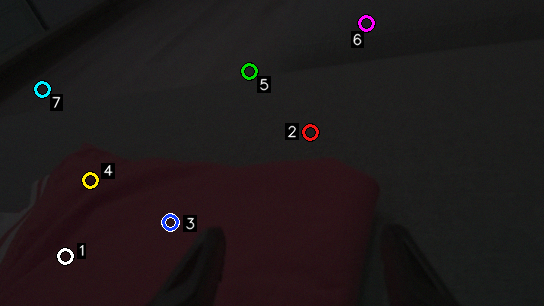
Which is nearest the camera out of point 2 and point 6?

point 2

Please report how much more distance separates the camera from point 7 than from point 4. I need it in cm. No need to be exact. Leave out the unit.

175

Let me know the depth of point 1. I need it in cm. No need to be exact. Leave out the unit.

17

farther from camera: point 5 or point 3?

point 5

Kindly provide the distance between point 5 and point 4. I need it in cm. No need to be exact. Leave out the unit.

120

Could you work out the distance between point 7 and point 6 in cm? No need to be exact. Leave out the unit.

192

